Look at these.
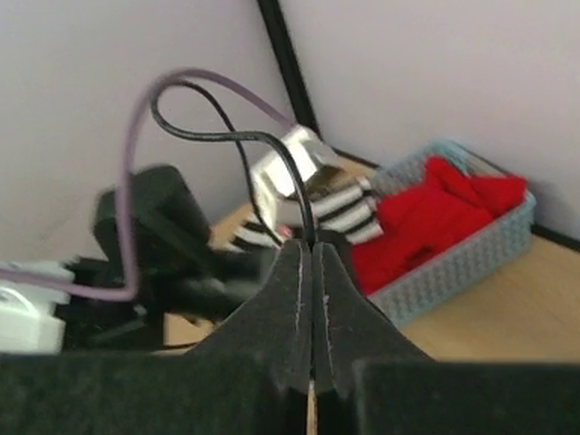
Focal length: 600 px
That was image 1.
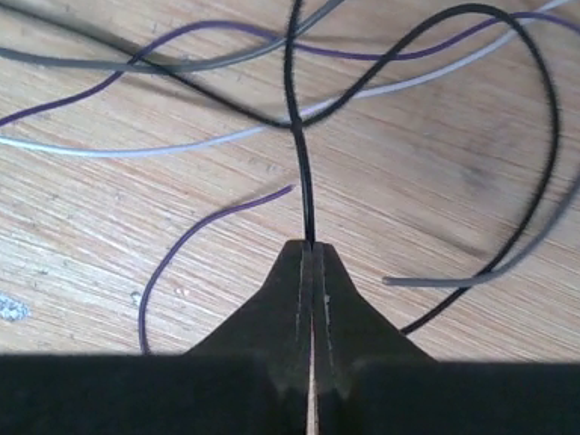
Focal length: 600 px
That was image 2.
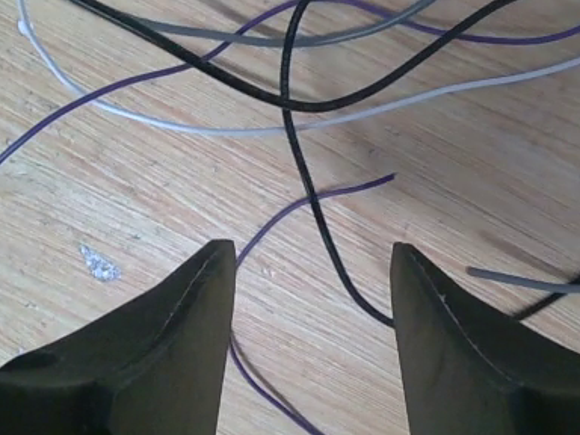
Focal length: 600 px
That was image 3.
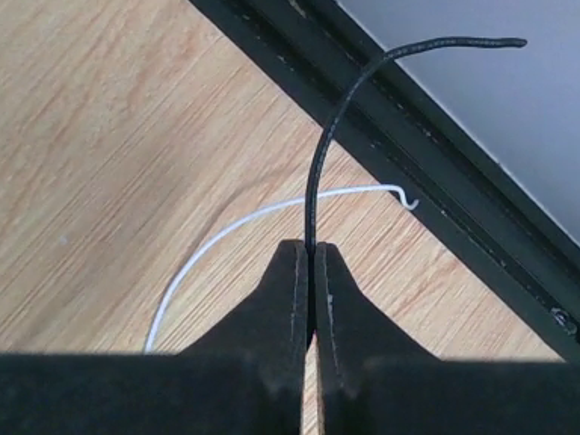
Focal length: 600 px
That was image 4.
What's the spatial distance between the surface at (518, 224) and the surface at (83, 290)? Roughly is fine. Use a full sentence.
A string stretched from the surface at (518, 224) to the surface at (83, 290) would measure 201 mm.

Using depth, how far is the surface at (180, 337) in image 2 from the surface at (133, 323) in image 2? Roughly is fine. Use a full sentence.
A straight line from the surface at (180, 337) in image 2 to the surface at (133, 323) in image 2 would be 17 mm long.

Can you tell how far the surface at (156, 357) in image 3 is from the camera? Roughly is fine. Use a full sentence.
Looking through the camera, the surface at (156, 357) in image 3 is about 81 mm away.

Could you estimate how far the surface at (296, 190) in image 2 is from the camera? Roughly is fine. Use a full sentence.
The range from the camera to the surface at (296, 190) in image 2 is 201 mm.

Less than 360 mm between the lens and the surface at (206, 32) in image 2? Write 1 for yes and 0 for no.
1

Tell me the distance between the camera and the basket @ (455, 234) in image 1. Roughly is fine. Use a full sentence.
Judging by eye, the basket @ (455, 234) in image 1 is 746 mm from the camera.

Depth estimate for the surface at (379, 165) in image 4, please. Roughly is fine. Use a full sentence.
The z-distance from the camera to the surface at (379, 165) in image 4 is 249 mm.

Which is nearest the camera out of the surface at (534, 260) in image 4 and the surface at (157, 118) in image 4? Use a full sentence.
Between the surface at (534, 260) in image 4 and the surface at (157, 118) in image 4, the one closer to the camera is the surface at (157, 118) in image 4.

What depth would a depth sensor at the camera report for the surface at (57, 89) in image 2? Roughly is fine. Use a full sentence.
The camera is separated from the surface at (57, 89) in image 2 by 194 mm.

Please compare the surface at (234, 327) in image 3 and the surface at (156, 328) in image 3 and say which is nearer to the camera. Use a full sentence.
Between the surface at (234, 327) in image 3 and the surface at (156, 328) in image 3, the one that comes first in depth is the surface at (156, 328) in image 3.

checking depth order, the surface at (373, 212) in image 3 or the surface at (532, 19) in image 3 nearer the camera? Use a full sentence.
The nearer to the camera, of the surface at (373, 212) in image 3 and the surface at (532, 19) in image 3, is the surface at (532, 19) in image 3.

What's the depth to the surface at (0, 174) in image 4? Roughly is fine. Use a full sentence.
The distance between the camera and the surface at (0, 174) in image 4 comes out to 192 mm.

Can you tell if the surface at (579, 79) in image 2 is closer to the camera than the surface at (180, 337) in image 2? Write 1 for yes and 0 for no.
1

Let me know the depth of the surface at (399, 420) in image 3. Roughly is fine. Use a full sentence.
The camera sees the surface at (399, 420) in image 3 at a depth of 210 mm.

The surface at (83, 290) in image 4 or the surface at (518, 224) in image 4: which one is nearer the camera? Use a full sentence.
Between the surface at (83, 290) in image 4 and the surface at (518, 224) in image 4, the one that comes first in depth is the surface at (83, 290) in image 4.

